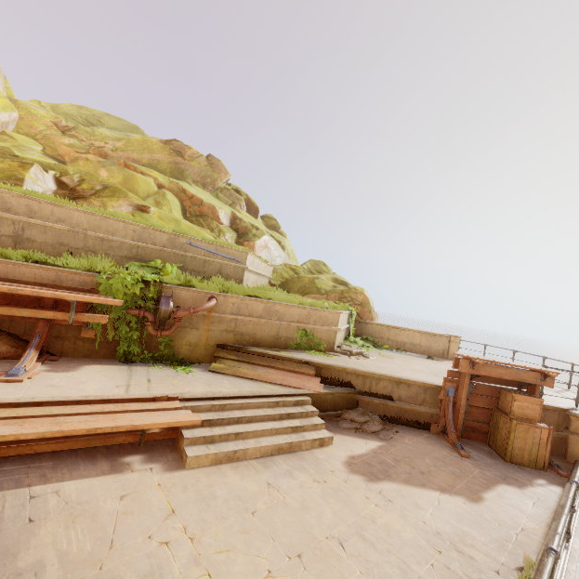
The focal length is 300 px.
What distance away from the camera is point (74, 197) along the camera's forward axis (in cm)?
1096

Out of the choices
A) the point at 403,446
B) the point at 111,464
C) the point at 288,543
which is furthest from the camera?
the point at 403,446

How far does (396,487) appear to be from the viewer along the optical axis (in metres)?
5.06

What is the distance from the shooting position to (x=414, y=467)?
581 centimetres

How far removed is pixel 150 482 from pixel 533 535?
5.68 metres

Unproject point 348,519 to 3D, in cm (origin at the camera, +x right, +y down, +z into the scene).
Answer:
(81, 318, 411)

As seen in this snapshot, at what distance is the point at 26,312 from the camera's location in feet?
19.4

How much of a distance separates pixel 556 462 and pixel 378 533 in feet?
20.7

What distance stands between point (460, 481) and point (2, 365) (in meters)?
8.90

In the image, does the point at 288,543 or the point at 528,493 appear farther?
the point at 528,493

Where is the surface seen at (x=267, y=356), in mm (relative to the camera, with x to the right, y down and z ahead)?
(-614, 1836, 8124)

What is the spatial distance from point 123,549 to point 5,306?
209 inches

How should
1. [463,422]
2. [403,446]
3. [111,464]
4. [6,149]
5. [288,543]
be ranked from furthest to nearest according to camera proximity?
[6,149], [463,422], [403,446], [111,464], [288,543]

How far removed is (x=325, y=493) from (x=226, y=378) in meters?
3.41

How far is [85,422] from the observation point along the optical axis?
417 centimetres

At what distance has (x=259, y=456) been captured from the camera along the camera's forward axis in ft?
17.2

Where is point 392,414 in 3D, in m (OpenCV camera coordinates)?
(2.76, 3.34, 7.98)

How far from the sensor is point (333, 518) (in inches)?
161

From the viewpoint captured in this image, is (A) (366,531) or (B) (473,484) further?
(B) (473,484)

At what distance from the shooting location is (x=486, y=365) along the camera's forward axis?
7.42m

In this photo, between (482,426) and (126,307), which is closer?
(126,307)

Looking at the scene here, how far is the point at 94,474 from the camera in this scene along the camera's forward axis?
4104 mm

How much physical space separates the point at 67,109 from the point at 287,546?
27640 mm
